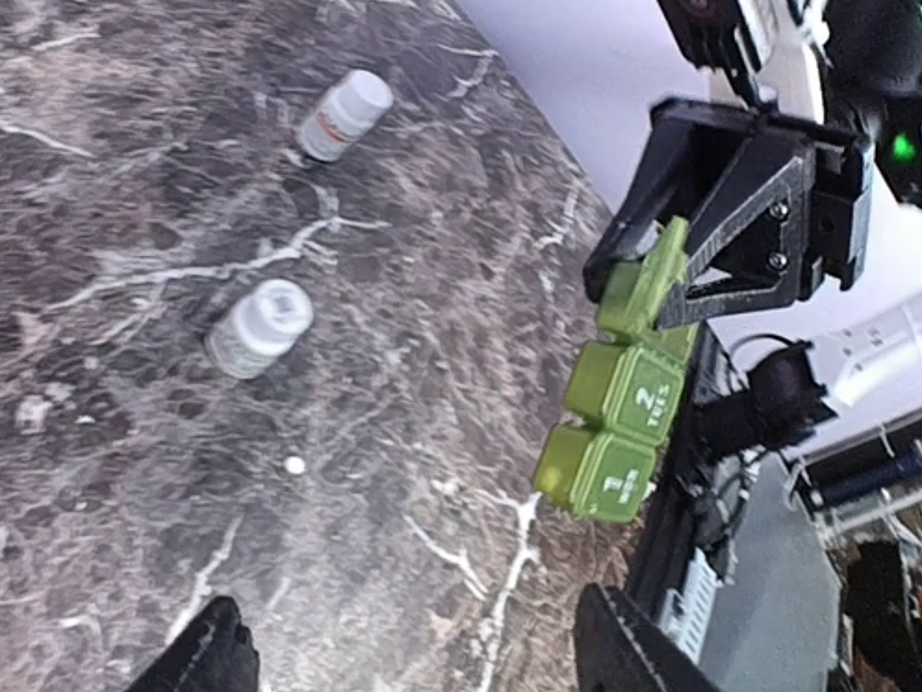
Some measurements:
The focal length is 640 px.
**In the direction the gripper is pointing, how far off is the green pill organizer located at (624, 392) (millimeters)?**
approximately 100 mm

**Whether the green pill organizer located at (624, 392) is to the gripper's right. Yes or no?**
yes

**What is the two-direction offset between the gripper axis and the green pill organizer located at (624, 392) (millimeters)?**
right 67 mm, then down 22 mm

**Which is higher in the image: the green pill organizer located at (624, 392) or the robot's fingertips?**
the green pill organizer located at (624, 392)

